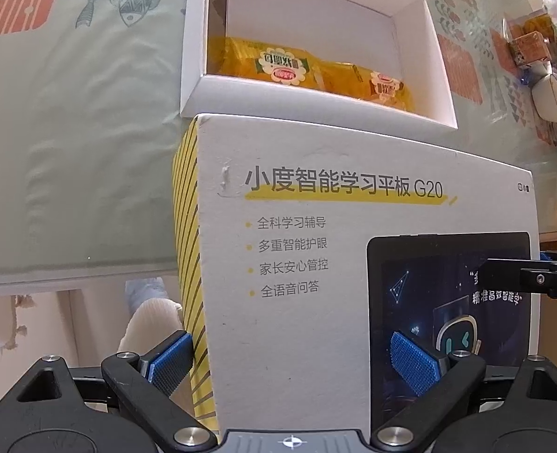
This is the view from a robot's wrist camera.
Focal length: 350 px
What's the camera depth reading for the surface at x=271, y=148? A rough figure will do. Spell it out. thirteen centimetres
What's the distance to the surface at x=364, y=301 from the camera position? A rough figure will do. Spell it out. fourteen centimetres
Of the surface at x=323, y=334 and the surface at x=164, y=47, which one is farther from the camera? the surface at x=164, y=47
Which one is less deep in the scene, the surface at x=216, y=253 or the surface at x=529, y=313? the surface at x=216, y=253
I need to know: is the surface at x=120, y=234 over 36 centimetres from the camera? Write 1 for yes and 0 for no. 0
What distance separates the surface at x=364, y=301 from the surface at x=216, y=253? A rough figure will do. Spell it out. six centimetres
